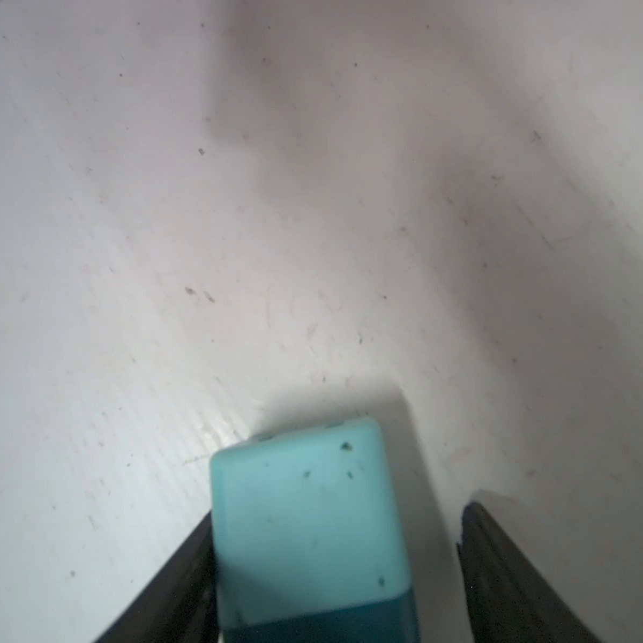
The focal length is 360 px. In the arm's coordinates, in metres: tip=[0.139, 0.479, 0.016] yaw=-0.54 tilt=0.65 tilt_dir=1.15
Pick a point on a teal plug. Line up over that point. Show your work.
Teal plug: at (306, 501)
Where the gripper would land: (342, 522)
Gap right in the image ≈ -0.005 m
Gap up in the image ≈ 0.011 m
Image right, in the arm's axes = (cos(yaw), sin(yaw)) = (cos(-0.54), sin(-0.54)) = (0.858, -0.514)
Image up, in the arm's axes = (-sin(yaw), cos(yaw)) = (0.514, 0.858)
Move = gap right × image right + gap up × image up = -0.005 × (0.858, -0.514) + 0.011 × (0.514, 0.858) = (0.001, 0.012) m
New position = tip + move = (0.139, 0.479) + (0.001, 0.012) = (0.140, 0.491) m
Length of the move = √(0.001² + 0.012²) = 0.012 m
Lined up already (within 0.02 m)? 0.012 < 0.02, so yes
